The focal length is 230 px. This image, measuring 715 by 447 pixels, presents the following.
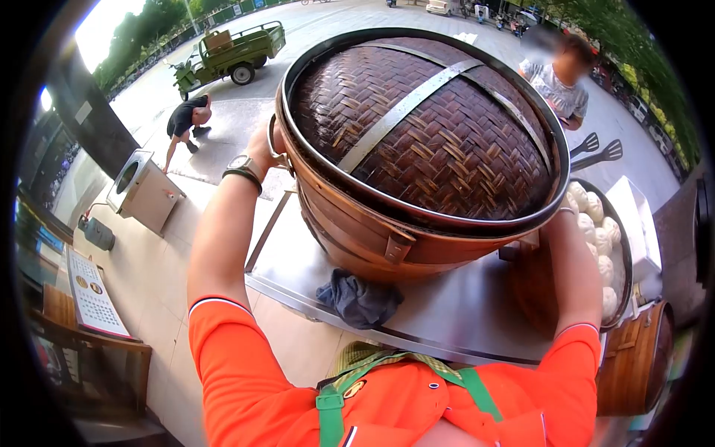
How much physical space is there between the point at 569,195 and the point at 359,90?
559 millimetres

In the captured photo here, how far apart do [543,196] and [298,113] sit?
0.328 m

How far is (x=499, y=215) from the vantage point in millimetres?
205

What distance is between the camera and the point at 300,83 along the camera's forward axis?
0.899 ft

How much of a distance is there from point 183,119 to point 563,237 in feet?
10.016

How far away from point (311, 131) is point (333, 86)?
6.4cm

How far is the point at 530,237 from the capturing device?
42.1 cm

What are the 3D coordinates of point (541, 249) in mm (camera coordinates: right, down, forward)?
(390, 39, 391)

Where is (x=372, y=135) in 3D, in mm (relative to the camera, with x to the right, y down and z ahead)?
(8, -94, 210)

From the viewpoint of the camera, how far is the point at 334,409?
0.533 feet

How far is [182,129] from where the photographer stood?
5.976 ft

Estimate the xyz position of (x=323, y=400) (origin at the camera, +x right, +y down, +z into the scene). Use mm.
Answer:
(-40, 165, 176)

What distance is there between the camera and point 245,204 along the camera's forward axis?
0.272 m

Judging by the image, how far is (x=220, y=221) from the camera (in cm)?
22.2

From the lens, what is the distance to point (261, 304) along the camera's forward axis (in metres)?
1.273

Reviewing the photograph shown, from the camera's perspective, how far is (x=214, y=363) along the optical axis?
141 millimetres

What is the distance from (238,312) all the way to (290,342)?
123.5 cm
